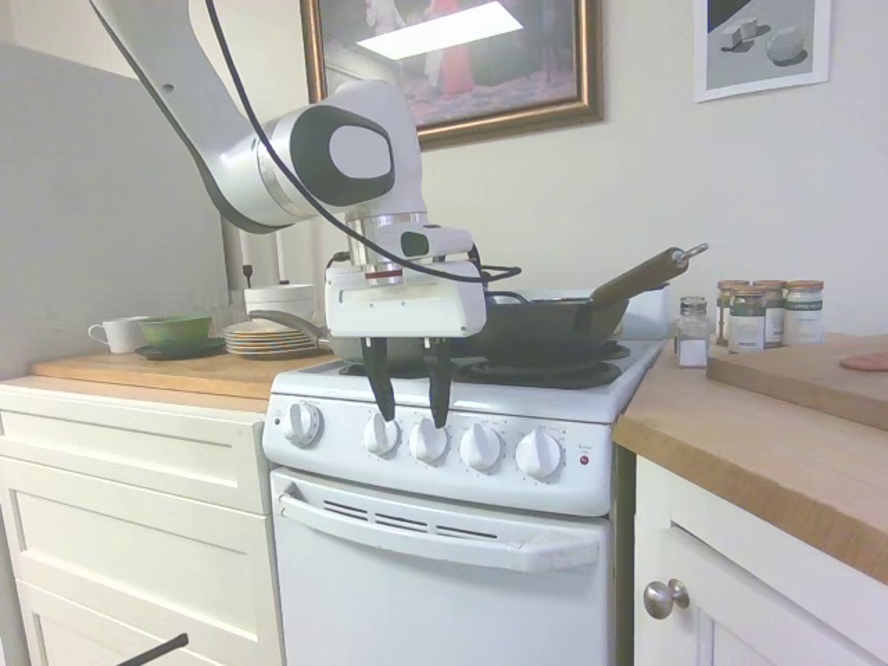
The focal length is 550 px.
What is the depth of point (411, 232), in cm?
52.8
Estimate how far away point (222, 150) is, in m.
0.513
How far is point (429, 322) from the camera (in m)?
0.549
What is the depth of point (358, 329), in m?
0.610
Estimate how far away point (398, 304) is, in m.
0.569
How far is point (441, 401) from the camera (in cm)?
57.8
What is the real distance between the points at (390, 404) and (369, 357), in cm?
6.0
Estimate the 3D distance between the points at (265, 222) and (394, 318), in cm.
15.7
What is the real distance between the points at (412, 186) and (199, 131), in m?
0.201
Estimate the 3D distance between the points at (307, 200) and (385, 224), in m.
0.088
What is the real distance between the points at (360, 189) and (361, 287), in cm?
14.2
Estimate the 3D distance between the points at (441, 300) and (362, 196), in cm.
12.2
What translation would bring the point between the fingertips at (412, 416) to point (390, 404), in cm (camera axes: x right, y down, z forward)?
-2.7, -1.1, 2.1
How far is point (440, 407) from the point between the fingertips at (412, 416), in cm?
4.7
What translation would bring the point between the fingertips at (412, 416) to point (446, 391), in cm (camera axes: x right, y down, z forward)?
3.7, -3.1, -2.9
